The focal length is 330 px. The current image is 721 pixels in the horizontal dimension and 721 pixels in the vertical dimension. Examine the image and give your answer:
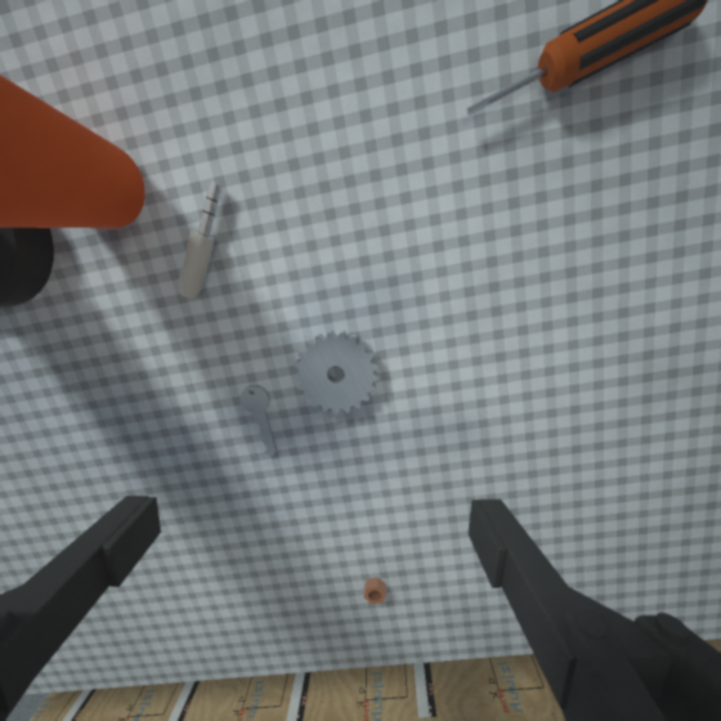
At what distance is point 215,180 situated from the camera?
7.62 inches

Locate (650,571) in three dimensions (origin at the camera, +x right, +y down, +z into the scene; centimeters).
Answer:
(21.8, 15.8, 25.1)

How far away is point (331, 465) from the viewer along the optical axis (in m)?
0.240

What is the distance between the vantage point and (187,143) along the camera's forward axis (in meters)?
0.189

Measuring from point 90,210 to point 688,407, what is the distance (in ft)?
1.191

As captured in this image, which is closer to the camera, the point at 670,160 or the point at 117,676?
the point at 670,160

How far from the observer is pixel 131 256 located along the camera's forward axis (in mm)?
208

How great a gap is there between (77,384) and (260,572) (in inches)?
7.75

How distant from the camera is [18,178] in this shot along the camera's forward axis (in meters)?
0.124

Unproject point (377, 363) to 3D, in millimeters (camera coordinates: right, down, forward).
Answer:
(11, 2, 217)

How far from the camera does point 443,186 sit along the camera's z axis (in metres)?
0.188

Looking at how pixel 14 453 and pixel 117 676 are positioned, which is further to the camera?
pixel 117 676

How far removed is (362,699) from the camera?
1.535 ft

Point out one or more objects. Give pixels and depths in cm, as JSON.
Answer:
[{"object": "key", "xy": [259, 413], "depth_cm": 22.9}, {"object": "screwdriver", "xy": [603, 43], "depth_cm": 15.1}, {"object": "plug", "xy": [200, 247], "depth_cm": 19.2}, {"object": "gear", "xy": [328, 385], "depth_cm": 21.4}, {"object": "nut", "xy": [375, 590], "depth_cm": 25.8}, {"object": "cup", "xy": [61, 169], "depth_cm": 14.0}]

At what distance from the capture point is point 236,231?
20.1 cm

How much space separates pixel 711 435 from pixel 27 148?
389 millimetres

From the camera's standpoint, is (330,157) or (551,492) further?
(551,492)
